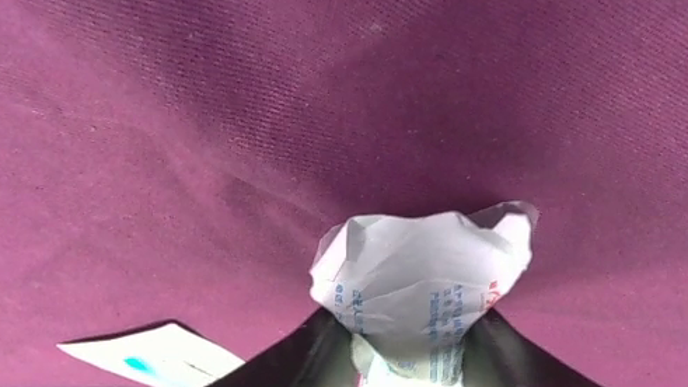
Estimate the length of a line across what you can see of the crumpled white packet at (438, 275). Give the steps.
Actual size ≈ 3.4 cm
Opposite edges: (346, 220), (490, 307)
Size in the image = √((490 - 346)² + (307 - 220)²) = 168 px
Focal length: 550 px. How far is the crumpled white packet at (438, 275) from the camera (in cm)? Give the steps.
Depth = focal length · actual size / size in the image = 550 · 3.4 / 168 = 11.1 cm
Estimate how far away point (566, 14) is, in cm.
7.5
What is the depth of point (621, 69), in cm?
8.3
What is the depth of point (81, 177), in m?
0.11
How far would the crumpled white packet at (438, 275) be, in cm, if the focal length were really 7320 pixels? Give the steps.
Depth = focal length · actual size / size in the image = 7320 · 3.4 / 168 = 148.1 cm
